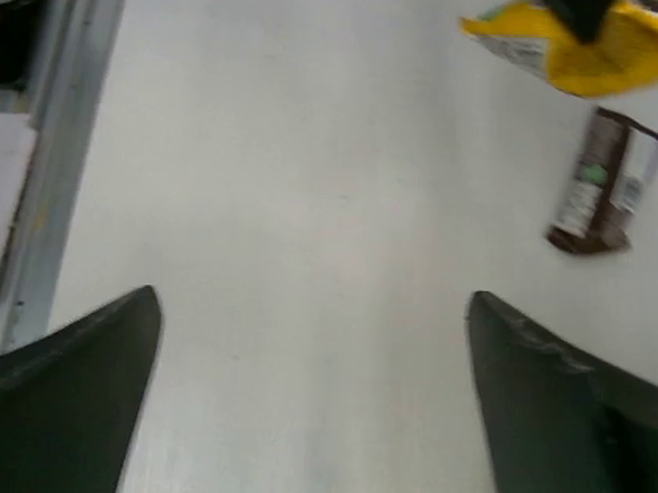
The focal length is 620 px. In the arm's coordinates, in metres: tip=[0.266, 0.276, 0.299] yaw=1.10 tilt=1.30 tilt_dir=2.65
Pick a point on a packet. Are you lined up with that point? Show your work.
Packet: at (654, 32)
Spot straight below the gripper: (297, 432)
Error right in the picture ≈ 0.132 m
Error up in the picture ≈ 0.126 m
Picture right, in the arm's axes = (cos(yaw), sin(yaw)) = (cos(1.10), sin(1.10)) = (0.454, 0.891)
Picture up, in the arm's axes = (-sin(yaw), cos(yaw)) = (-0.891, 0.454)
Move = error right * picture right + error up * picture up = 0.132 * (0.454, 0.891) + 0.126 * (-0.891, 0.454) = (-0.052, 0.175) m
New position = tip + move = (0.266, 0.276) + (-0.052, 0.175) = (0.214, 0.451) m
Distance to move = sqrt((-0.052)^2 + 0.175^2) = 0.183 m
Lined up (within 0.02 m)? 0.183 >= 0.02, so no
